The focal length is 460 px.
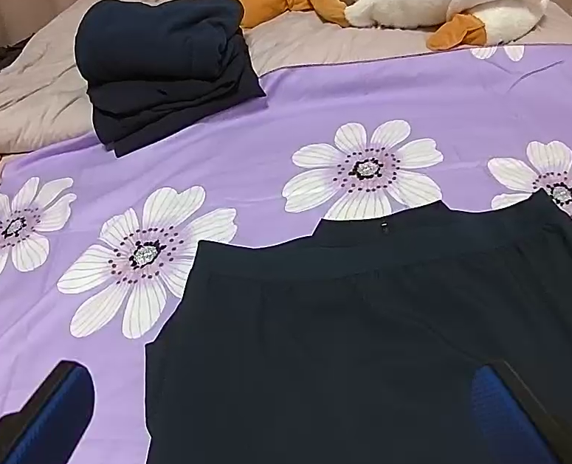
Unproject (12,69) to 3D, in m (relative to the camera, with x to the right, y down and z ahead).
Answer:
(-0.720, -0.428, 0.981)

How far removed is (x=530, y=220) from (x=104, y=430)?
533 mm

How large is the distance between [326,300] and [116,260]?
11.49 inches

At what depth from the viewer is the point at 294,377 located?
1.342 feet

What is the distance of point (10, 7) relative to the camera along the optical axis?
1.207m

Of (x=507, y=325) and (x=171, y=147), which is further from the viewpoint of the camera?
(x=171, y=147)

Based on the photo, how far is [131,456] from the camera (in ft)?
1.250

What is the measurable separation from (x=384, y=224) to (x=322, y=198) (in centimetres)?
10.6

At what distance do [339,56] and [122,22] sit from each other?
39.7 cm

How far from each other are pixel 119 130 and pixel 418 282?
0.568 meters

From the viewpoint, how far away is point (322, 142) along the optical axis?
697mm

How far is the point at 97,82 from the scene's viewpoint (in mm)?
773

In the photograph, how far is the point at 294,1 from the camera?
997mm

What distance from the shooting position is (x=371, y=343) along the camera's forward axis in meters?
0.420

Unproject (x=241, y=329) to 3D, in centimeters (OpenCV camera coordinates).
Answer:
(-4.5, 9.8, 44.8)

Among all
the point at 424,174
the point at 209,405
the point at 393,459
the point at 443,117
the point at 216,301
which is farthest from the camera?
the point at 443,117

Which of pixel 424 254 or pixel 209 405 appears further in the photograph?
pixel 424 254

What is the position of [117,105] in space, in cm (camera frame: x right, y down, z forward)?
(-29.9, -22.5, 74.7)

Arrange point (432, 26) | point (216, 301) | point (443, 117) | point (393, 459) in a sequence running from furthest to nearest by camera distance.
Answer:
point (432, 26) → point (443, 117) → point (216, 301) → point (393, 459)

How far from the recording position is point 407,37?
32.60 inches

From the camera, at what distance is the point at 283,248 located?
0.529 meters

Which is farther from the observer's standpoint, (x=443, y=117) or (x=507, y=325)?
(x=443, y=117)

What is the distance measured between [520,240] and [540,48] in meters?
0.520
